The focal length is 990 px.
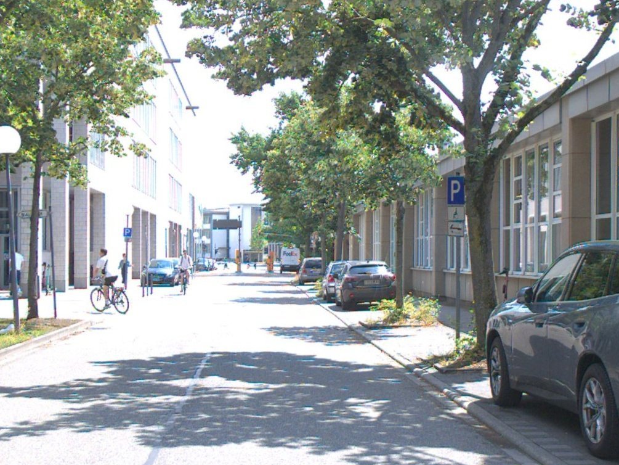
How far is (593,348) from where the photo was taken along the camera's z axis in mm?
7976

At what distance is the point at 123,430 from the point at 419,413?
123 inches

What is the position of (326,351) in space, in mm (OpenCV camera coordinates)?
(286, 1984, 17432)

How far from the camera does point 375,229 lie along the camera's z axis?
57823 mm

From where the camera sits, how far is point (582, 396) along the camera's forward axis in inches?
324

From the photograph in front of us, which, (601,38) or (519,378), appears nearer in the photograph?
(519,378)

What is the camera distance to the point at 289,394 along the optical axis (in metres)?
11.7

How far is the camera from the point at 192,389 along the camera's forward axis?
11616 millimetres

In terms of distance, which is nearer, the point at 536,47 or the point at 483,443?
the point at 483,443

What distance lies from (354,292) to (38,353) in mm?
15042

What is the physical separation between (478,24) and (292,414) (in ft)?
32.5

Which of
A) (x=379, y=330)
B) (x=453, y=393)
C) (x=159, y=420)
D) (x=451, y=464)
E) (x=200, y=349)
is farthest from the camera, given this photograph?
(x=379, y=330)

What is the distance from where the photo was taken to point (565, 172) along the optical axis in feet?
67.5

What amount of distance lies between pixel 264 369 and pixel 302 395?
2674mm

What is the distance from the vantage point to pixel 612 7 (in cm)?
1220

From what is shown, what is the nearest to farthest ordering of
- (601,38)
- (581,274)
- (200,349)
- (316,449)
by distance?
1. (316,449)
2. (581,274)
3. (601,38)
4. (200,349)

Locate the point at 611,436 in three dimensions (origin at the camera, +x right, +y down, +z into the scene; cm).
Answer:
(232, 149, 768)

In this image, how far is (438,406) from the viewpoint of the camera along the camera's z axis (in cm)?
1067

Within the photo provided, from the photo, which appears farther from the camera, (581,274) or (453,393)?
(453,393)

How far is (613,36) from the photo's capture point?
1270 centimetres

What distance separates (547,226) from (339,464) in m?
16.7

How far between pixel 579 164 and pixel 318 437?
1305 cm

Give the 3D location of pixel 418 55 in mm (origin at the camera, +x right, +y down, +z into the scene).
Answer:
(1658, -2556, 15232)
